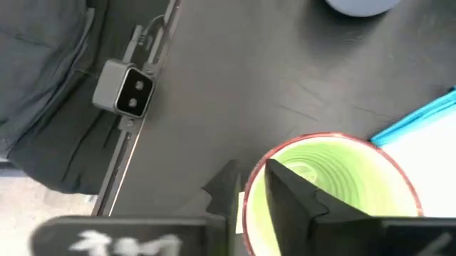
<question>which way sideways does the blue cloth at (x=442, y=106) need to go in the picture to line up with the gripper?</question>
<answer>left</answer>
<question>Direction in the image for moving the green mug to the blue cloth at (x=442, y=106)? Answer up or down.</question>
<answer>up</answer>
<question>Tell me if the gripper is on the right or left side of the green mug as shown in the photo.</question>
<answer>left</answer>
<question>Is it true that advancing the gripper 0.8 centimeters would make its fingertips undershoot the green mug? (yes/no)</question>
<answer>yes</answer>
